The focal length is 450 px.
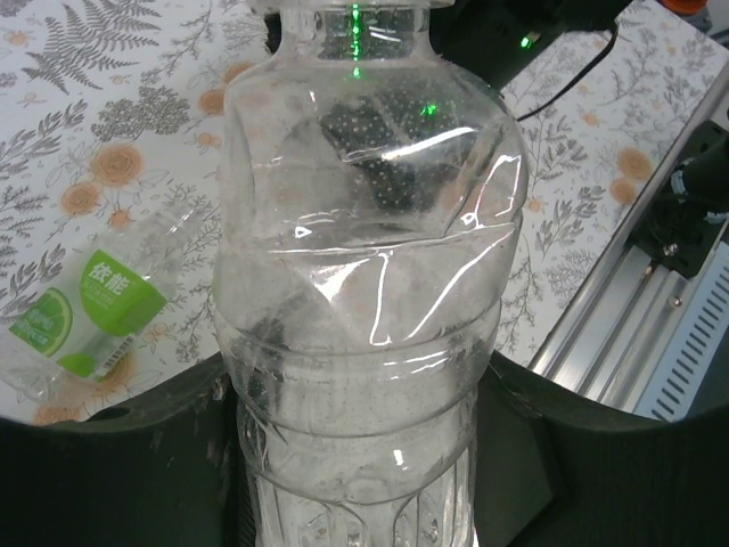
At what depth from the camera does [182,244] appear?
36.7cm

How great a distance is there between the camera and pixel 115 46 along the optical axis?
42.5 cm

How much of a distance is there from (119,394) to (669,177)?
21.76 inches

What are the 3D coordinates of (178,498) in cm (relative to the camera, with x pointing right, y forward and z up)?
(-2.9, 6.9, -3.5)

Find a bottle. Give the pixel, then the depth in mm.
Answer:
[365,285], 64 mm

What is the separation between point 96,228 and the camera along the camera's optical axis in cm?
36.1

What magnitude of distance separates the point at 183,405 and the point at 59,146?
0.400 metres

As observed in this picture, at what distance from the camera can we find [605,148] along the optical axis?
0.470m

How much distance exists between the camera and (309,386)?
0.071 metres

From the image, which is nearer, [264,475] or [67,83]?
[264,475]

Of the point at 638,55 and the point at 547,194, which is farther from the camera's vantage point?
the point at 638,55

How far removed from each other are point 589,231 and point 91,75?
494 millimetres

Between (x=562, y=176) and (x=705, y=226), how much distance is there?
150mm

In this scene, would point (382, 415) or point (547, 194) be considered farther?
point (547, 194)

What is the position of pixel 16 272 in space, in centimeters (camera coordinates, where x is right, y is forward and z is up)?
(-26.5, 34.1, 0.1)

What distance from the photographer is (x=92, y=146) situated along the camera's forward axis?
38.6 cm

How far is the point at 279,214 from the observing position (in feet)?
0.221

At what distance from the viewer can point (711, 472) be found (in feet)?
0.117
